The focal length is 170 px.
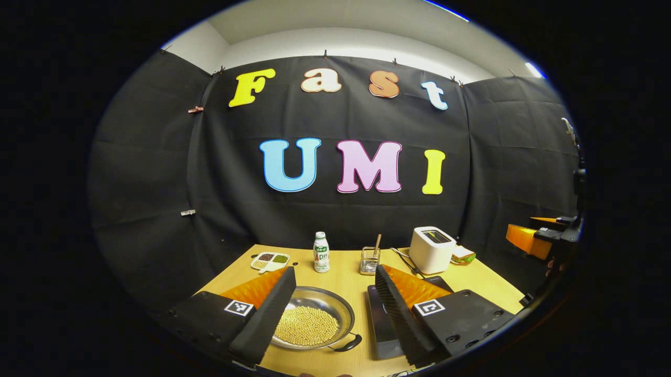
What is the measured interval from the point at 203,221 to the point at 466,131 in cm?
192.2

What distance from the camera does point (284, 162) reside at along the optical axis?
0.869m

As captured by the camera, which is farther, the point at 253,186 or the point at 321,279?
the point at 253,186

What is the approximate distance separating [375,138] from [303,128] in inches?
16.11

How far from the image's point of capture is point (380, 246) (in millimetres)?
925

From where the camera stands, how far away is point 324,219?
3.007ft

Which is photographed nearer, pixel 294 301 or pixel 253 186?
pixel 294 301

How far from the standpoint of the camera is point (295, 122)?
848 millimetres

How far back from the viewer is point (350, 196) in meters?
0.915

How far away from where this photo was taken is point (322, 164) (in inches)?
34.99

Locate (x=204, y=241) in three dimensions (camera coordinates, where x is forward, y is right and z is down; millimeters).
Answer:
(780, -826, 357)

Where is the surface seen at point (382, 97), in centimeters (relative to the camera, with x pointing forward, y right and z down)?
(85.1, 29.1, -66.5)

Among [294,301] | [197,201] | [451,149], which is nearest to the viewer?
[294,301]

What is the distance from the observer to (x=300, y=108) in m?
0.837

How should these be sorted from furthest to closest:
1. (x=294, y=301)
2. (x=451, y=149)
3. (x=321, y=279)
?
(x=451, y=149), (x=321, y=279), (x=294, y=301)

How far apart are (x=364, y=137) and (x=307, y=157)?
33.8 cm

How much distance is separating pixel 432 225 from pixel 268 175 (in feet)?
3.462

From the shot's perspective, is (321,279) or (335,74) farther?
(335,74)

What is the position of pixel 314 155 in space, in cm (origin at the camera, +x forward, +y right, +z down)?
(87.8, -11.2, -22.5)

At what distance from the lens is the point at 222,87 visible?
0.768 m

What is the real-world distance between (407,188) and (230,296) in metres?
0.976

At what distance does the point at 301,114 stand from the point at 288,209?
61.3 cm

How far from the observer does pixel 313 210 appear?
2.981 feet
